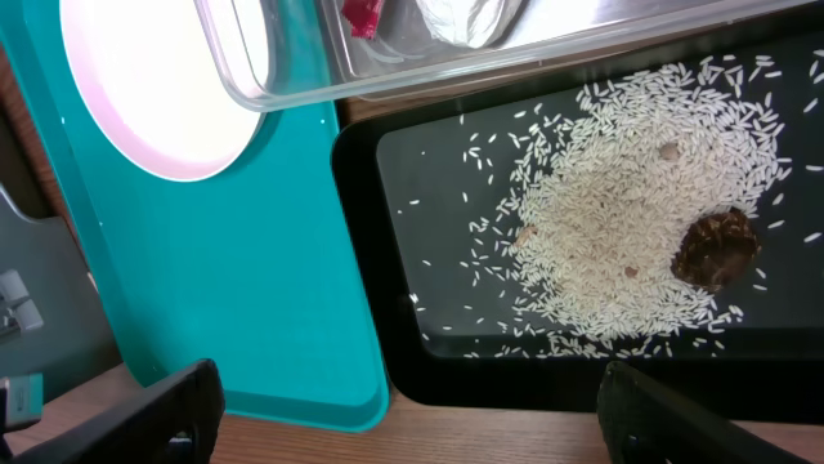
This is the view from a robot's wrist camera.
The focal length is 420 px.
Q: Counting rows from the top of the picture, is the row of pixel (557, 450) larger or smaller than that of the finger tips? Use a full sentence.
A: The row number is larger for pixel (557, 450).
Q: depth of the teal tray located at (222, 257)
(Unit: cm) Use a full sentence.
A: The range from the camera to the teal tray located at (222, 257) is 36 centimeters.
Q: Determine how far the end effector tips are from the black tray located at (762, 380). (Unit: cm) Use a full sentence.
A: The separation between the fingertips and the black tray located at (762, 380) measures 24 centimeters.
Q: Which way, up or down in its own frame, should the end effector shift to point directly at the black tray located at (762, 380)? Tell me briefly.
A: Move down.
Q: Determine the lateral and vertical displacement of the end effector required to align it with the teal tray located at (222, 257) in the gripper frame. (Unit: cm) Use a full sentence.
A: The gripper should go 16 centimeters to the left and 10 centimeters down.
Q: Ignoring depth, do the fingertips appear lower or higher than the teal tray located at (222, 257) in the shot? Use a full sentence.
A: The fingertips are lower in the shot.
